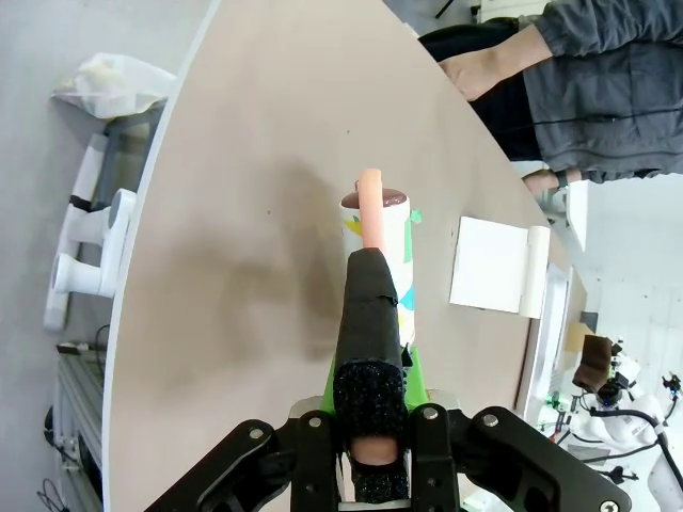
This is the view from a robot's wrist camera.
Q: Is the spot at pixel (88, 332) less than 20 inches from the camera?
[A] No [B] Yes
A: A
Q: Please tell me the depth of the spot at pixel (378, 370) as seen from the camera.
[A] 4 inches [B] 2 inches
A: A
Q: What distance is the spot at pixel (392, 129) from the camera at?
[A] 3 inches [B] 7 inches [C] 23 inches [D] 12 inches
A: D
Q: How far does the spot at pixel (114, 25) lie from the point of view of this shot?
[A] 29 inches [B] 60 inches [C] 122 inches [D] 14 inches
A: A
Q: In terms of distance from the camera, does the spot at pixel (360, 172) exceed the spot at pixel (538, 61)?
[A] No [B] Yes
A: A
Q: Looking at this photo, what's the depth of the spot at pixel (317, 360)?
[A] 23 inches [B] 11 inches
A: B
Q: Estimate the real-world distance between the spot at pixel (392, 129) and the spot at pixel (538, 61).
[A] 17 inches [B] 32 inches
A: A
